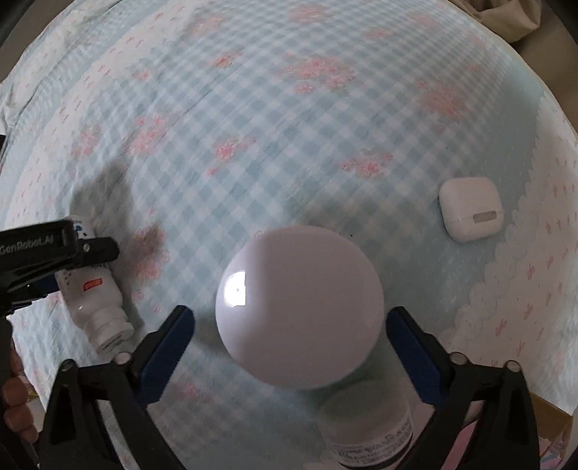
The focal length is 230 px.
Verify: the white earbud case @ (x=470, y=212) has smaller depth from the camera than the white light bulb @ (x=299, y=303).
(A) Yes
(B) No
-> (B) No
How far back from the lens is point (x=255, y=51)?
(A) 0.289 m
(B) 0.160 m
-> (B) 0.160 m
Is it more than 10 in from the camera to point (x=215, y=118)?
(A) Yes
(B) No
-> (B) No
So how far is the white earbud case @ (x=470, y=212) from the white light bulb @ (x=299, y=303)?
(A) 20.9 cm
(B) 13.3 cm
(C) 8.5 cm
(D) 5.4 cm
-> (B) 13.3 cm
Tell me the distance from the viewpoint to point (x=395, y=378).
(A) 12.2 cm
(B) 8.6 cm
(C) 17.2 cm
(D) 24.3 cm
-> (A) 12.2 cm
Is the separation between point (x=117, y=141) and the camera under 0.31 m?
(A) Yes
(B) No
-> (A) Yes
